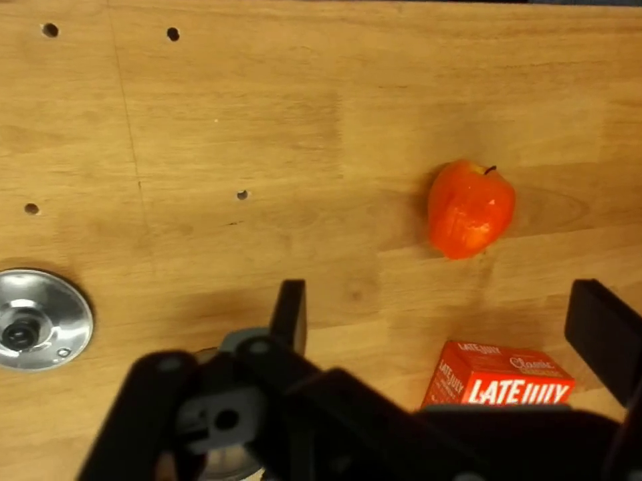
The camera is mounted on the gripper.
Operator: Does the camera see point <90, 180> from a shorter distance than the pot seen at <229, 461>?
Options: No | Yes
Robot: Yes
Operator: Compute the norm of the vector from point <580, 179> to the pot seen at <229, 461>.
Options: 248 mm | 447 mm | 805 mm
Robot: 447 mm
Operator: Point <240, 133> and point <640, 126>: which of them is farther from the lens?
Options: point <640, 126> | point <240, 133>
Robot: point <640, 126>
